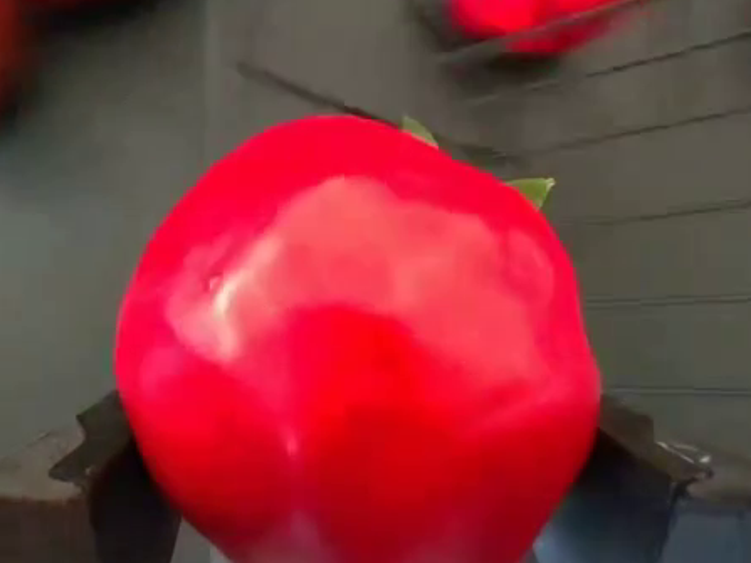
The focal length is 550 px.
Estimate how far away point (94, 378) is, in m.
0.195
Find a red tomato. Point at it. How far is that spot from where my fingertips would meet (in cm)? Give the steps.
Where the fingertips would meet: pixel (345, 374), depth ≈ 11.0 cm
Red tomato: pixel (360, 342), depth ≈ 5.9 cm
Forward = object depth − fingertip depth = 5.9 − 11.0 = -5.1 cm
Right of the fingertips ≈ -0.3 cm
Down from the fingertips ≈ -1.2 cm
Distance = √(forward² + right² + down²) = √((-5.1)² + (-0.3)² + (-1.2)²) = 5.2 cm
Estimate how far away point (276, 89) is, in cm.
20.8
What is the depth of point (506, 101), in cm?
21.1
